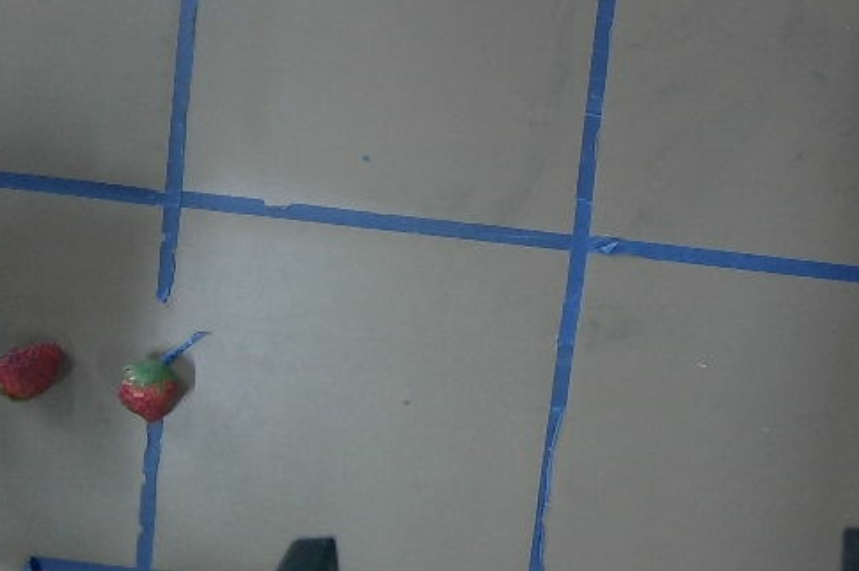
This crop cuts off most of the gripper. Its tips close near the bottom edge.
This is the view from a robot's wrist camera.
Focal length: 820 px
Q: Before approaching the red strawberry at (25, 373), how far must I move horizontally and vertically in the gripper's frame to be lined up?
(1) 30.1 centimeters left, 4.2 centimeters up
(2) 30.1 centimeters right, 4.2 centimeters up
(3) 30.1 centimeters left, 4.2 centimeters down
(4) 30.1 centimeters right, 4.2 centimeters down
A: 3
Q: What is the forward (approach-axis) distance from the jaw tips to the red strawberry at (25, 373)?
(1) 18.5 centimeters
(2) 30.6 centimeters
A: 2
